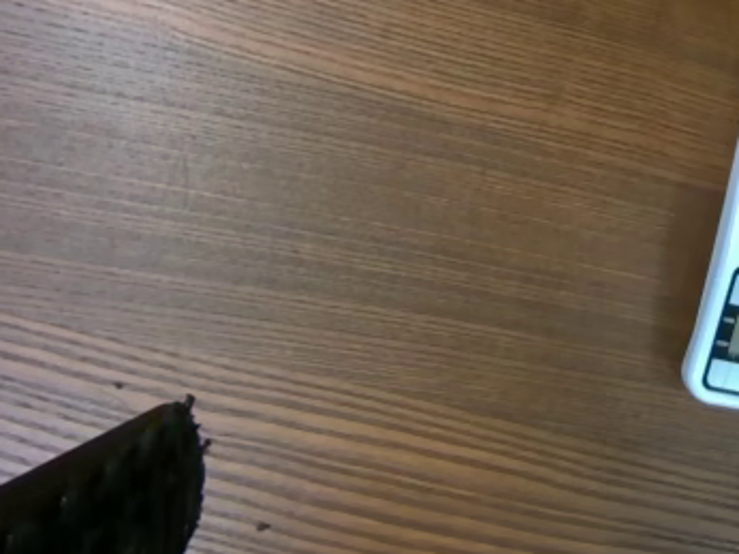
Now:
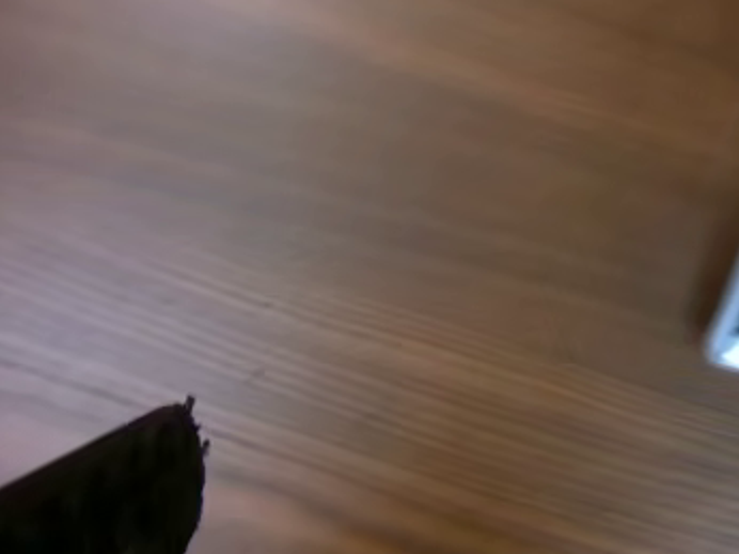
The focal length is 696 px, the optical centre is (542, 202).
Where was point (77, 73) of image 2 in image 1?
out of view
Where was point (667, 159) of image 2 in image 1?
[608, 160]
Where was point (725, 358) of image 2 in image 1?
[707, 392]
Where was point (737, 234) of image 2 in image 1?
[699, 242]
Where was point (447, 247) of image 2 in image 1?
[355, 286]
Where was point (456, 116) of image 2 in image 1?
[356, 126]
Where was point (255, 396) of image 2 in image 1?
hidden
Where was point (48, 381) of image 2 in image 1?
out of view
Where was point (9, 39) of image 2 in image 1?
out of view
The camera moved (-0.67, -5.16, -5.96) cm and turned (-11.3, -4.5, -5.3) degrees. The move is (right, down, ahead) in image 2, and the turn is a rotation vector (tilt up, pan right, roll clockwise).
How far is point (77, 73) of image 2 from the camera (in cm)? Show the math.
In image 1: out of view, so can't triangulate
Estimated depth ≈ 32.5 cm
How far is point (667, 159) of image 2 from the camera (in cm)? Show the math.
In image 1: (608, 160)
Lens distortion: small
Corrected for the turn = (608, 160) rotated by (11.3, 4.5, 5.3) degrees = (677, 27)
Disparity in y = 27 - 159 = -132 px
Pixels from centre = 27 - 202 = -175 px
Depth = (focal length * move down - pixels from centre * move ahead) / disparity = (696 * (-5.16) - (-175) * (-5.96)) / (-132) = (-3591.36 - 1043) / (-132) = -4634.36 / (-132) = 35.1 cm
